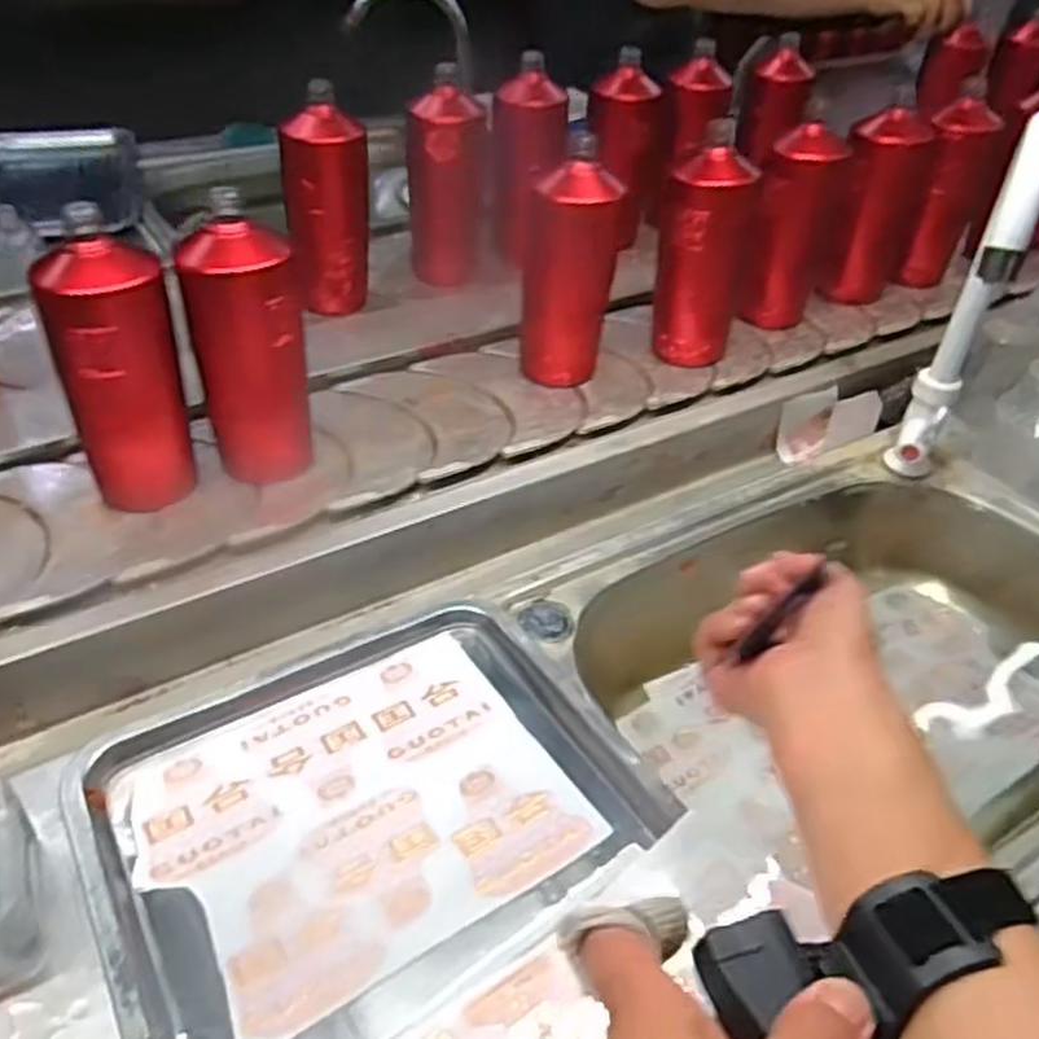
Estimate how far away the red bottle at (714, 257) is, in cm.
83.4
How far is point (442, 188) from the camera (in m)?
0.920
